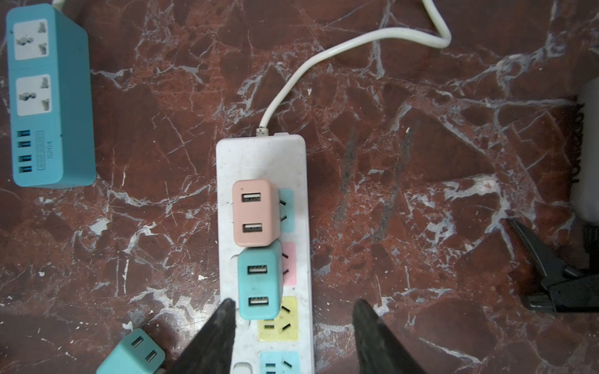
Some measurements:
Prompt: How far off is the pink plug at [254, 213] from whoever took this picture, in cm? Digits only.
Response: 13.4

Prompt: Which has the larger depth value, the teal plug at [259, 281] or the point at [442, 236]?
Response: point at [442, 236]

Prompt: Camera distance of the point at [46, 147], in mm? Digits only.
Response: 193

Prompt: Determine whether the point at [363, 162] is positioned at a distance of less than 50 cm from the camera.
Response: yes

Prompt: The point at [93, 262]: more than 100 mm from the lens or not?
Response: yes

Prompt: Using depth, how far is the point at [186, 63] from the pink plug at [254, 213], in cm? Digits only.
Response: 18.3

